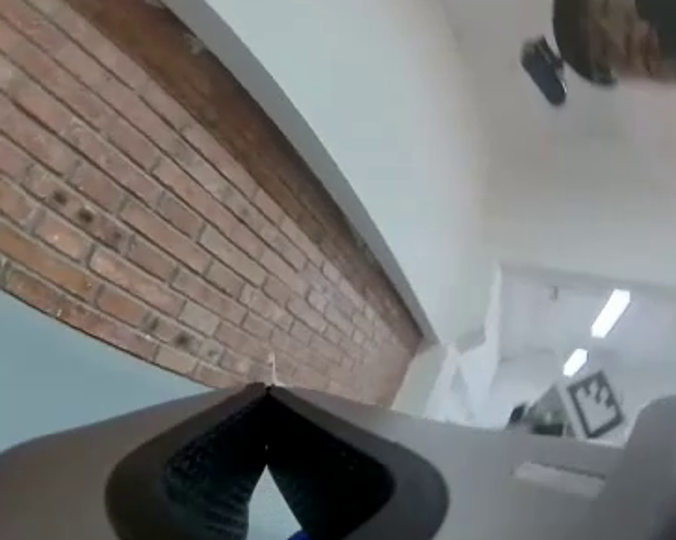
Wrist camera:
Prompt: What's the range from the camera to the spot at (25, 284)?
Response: about 30.6 centimetres

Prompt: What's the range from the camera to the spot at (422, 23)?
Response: about 107.7 centimetres

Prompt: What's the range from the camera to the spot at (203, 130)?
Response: about 55.0 centimetres

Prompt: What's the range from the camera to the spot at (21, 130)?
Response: about 25.5 centimetres

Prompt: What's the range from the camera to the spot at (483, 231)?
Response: about 211.0 centimetres

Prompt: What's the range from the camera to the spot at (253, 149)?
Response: about 67.1 centimetres

